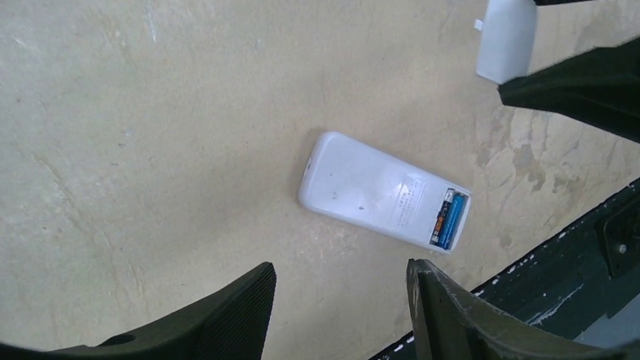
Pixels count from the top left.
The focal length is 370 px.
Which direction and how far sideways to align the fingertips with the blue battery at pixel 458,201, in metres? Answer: 0.081 metres right
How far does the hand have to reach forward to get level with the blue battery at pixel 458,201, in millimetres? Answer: About 109 millimetres
